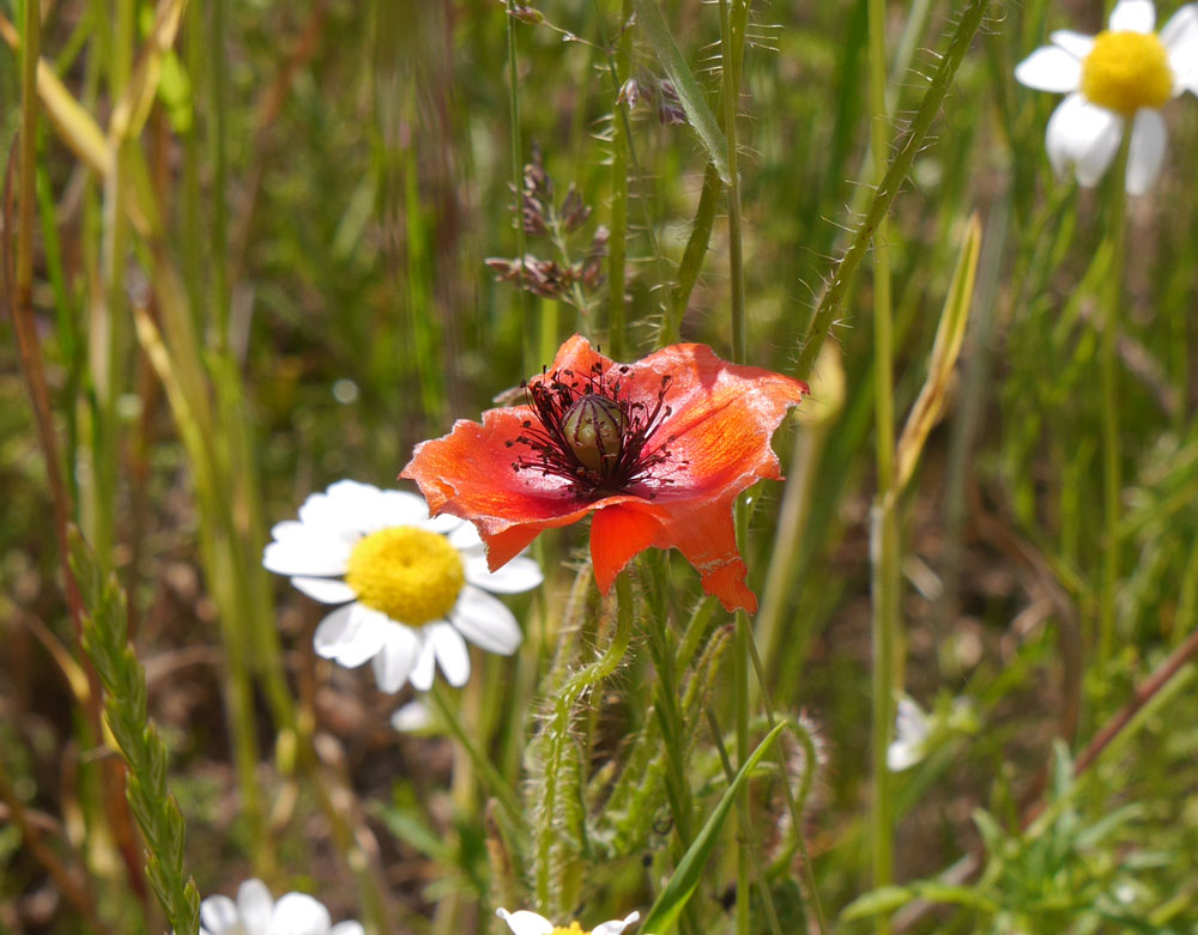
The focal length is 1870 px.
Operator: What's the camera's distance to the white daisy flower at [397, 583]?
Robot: ~24 cm
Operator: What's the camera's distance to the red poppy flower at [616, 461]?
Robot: ~21 cm
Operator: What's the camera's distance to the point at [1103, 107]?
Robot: ~29 cm
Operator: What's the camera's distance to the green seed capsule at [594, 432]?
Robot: ~20 cm
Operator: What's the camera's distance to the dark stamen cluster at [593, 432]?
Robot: ~20 cm
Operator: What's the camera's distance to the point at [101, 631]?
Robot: ~18 cm
